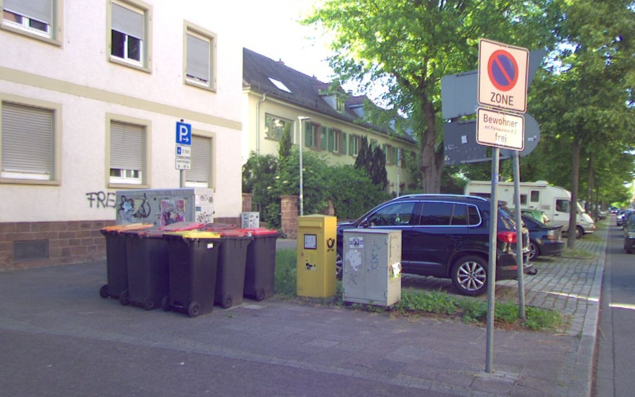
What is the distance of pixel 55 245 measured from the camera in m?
11.4

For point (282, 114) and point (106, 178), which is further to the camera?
point (282, 114)

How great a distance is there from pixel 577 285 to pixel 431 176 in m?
15.0

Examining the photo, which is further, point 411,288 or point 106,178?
point 106,178

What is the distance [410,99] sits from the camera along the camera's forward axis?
23829mm

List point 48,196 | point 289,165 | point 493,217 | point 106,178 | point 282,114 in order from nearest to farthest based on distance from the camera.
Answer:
point 493,217, point 48,196, point 106,178, point 289,165, point 282,114

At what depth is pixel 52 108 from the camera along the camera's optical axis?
37.9ft

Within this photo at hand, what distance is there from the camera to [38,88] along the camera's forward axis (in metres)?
11.1

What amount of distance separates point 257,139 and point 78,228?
1389 centimetres

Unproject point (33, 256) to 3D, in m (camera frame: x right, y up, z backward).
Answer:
(-6.11, -1.20, -10.99)

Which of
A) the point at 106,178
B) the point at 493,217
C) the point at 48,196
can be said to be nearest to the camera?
the point at 493,217

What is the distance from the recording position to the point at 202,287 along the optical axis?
22.3ft

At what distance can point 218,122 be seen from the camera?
16466 millimetres

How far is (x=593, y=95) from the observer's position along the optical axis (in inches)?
627

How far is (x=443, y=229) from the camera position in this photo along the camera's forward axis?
9.19 meters

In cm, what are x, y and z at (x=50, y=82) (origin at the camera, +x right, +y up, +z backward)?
(-589, 246, -1135)

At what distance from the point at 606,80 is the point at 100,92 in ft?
47.8

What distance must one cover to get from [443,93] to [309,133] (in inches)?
869

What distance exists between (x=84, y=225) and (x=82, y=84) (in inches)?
125

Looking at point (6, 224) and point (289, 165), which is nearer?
point (6, 224)

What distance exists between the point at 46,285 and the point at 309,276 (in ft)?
14.6

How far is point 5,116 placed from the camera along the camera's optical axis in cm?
1066

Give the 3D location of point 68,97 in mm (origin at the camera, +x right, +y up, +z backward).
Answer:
(-5684, 2215, -11760)
